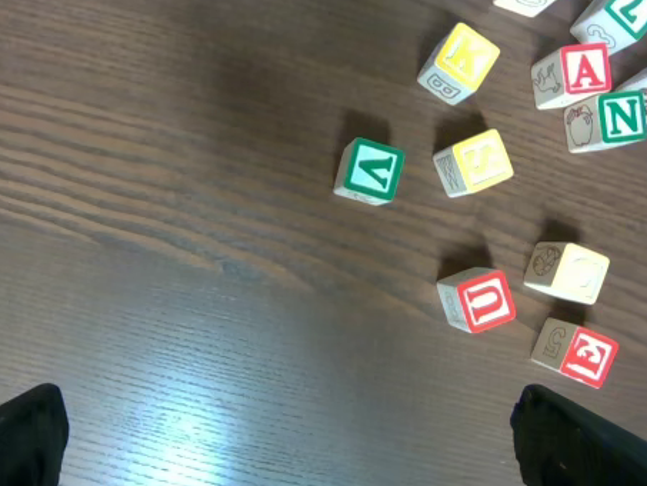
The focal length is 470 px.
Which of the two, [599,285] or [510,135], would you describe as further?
[510,135]

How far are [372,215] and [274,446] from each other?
15.7 cm

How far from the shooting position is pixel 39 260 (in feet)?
0.867

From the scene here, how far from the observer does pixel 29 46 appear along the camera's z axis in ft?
0.865

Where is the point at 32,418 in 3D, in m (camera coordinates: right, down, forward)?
(-0.055, 0.033, 0.082)

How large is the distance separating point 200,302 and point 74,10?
192 millimetres

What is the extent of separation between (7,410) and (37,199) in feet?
0.746

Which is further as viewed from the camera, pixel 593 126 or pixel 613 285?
pixel 613 285

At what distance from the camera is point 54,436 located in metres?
0.090

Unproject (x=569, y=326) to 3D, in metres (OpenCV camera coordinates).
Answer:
(0.148, 0.051, 0.292)

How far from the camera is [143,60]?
274 millimetres

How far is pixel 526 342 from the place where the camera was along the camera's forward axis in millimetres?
313

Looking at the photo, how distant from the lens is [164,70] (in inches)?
10.87

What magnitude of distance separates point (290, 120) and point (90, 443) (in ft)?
0.765

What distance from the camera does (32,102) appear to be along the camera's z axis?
0.865ft

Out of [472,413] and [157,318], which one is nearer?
[157,318]

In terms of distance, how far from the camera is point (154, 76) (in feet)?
0.903

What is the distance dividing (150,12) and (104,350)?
0.682 ft

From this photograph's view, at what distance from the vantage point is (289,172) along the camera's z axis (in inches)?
11.34

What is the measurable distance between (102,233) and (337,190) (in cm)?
14.5

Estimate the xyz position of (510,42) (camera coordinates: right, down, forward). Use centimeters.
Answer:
(12.0, -13.0, 31.1)
